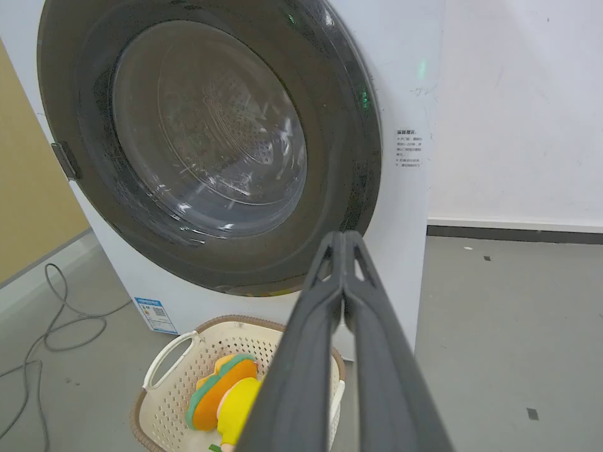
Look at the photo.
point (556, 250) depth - 832 millimetres
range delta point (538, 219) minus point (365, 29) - 520 millimetres
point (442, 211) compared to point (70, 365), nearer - point (70, 365)
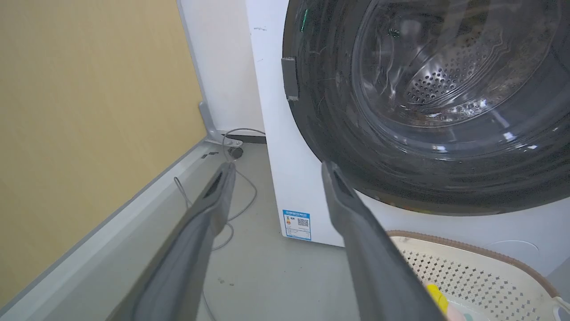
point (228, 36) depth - 890 millimetres
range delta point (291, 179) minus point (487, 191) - 141 millimetres
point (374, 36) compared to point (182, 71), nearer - point (374, 36)
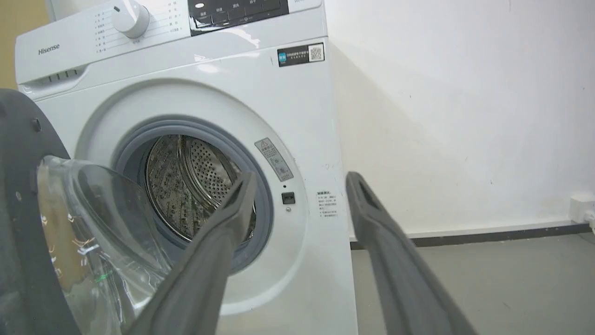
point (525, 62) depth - 675 millimetres
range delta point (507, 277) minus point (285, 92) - 368 millimetres
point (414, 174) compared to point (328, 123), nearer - point (328, 123)
